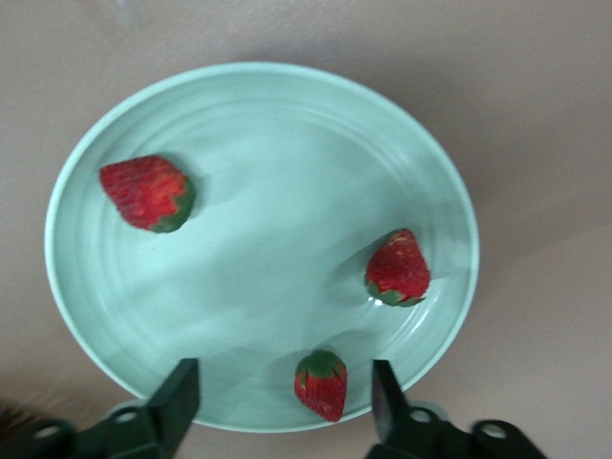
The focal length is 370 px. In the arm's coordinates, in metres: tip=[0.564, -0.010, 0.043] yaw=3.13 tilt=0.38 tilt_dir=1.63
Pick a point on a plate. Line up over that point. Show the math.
Plate: at (259, 114)
Going straight down, the gripper lands at: (287, 309)
Gap right in the image ≈ -0.007 m
Gap up in the image ≈ 0.104 m
Image right, in the arm's axes = (cos(yaw), sin(yaw)) = (cos(3.13), sin(3.13)) = (-1.000, 0.012)
Image up, in the arm's axes = (-sin(yaw), cos(yaw)) = (-0.012, -1.000)
Move = gap right × image right + gap up × image up = -0.007 × (-1.000, 0.012) + 0.104 × (-0.012, -1.000) = (0.006, -0.104) m
Target = tip + move = (0.564, -0.010) + (0.006, -0.104) = (0.570, -0.114) m
Distance to move = √(0.006² + (-0.104)²) = 0.104 m
Lined up already (within 0.02 m)? 0.104 ≥ 0.02, so no
